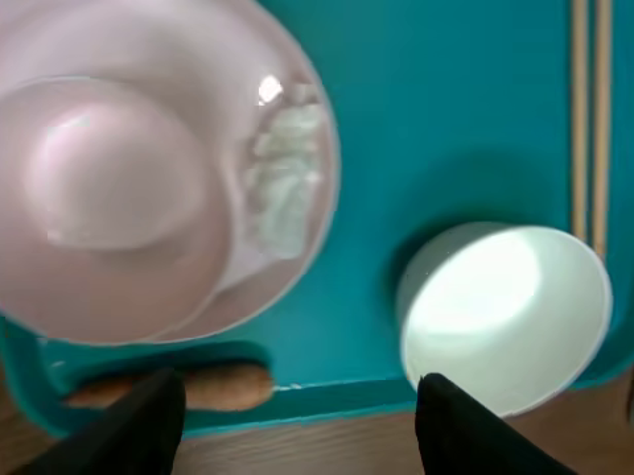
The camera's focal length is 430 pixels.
<question>For the tool to point directly at the white round plate at pixel (289, 91), does it move up or down in the camera picture?
A: down
B: up</question>
<answer>B</answer>
<question>How far the fingers are from the small white wad at pixel (280, 178)?
A: 36.5 cm
B: 13.5 cm
C: 22.2 cm
D: 60.2 cm</question>
<answer>B</answer>
<question>What's the distance from my viewpoint to the pink bowl at pixel (77, 172)?
A: 21.5 cm
B: 14.4 cm</question>
<answer>A</answer>
<question>Sideways, where's the white round plate at pixel (289, 91) compared to the fingertips?</question>
<answer>0.6 cm left</answer>
<question>is the white round bowl at pixel (506, 317) on the gripper's right side
A: No
B: Yes</question>
<answer>B</answer>
<question>Based on this wrist cam shot, is the pink bowl at pixel (77, 172) left of where the TCP is now?
A: Yes
B: No</question>
<answer>A</answer>
